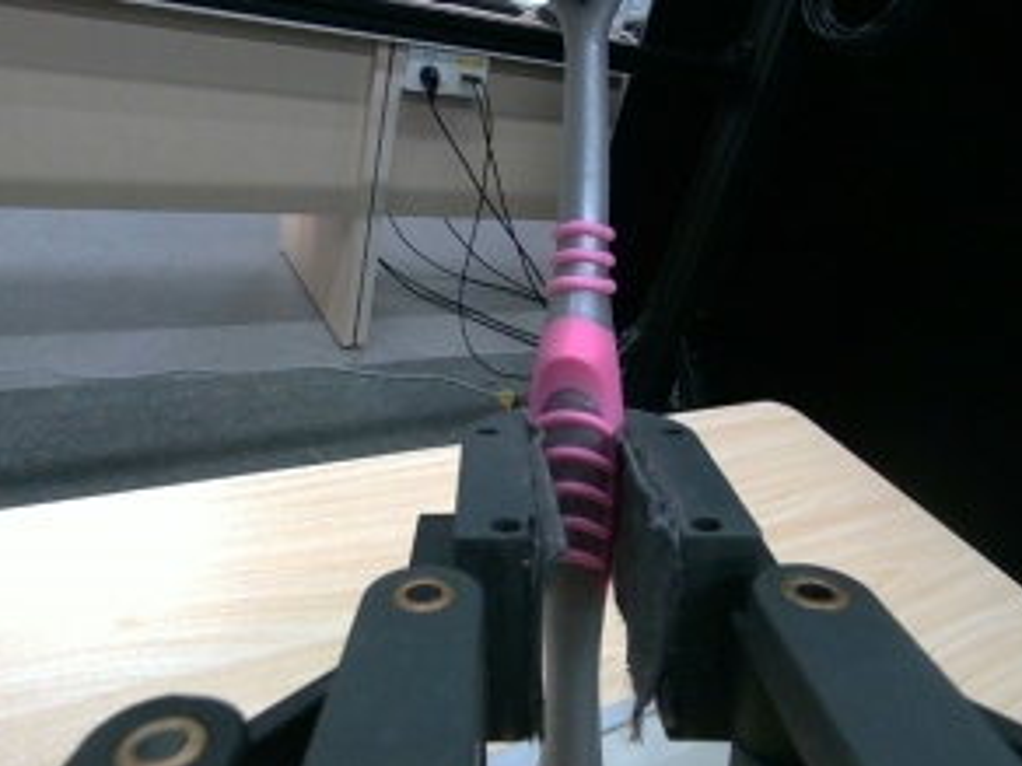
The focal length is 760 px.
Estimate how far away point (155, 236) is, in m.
2.029
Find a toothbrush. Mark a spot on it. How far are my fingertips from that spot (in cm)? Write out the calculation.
Where the fingertips would meet: at (579, 470), depth: about 11.4 cm
Toothbrush: at (579, 386), depth: about 10.5 cm
Forward = object depth - fingertip depth = 10.5 - 11.4 = -0.9 cm
Right of the fingertips: about -0.1 cm
Down from the fingertips: about -1.2 cm
Straight-line distance = sqrt(forward^2 + right^2 + down^2) = sqrt((-0.9)^2 + (-0.1)^2 + (-1.2)^2) = 1.5 cm
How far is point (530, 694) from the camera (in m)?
0.077
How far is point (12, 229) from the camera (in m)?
1.885
